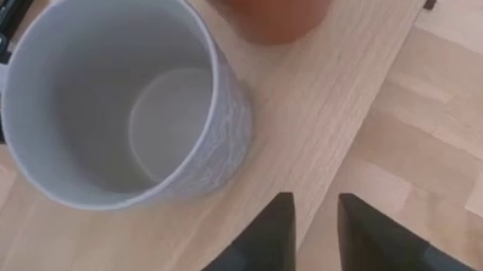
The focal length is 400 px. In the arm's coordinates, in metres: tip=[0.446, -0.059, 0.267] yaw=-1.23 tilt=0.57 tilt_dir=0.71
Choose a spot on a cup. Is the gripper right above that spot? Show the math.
Cup: at (128, 109)
Where the gripper would land: (362, 217)
Offset right in the image ≈ -0.138 m
Offset up in the image ≈ 0.067 m
Image right, in the arm's axes = (cos(yaw), sin(yaw)) = (cos(-1.23), sin(-1.23)) = (0.334, -0.942)
Image up, in the arm's axes = (-sin(yaw), cos(yaw)) = (0.942, 0.334)
Move = offset right × image right + offset up × image up = -0.138 × (0.334, -0.942) + 0.067 × (0.942, 0.334) = (0.017, 0.152) m
New position = tip + move = (0.446, -0.059) + (0.017, 0.152) = (0.463, 0.093) m
Length of the move = √(0.017² + 0.152²) = 0.153 m
Lined up (within 0.02 m)? 0.153 ≥ 0.02, so no
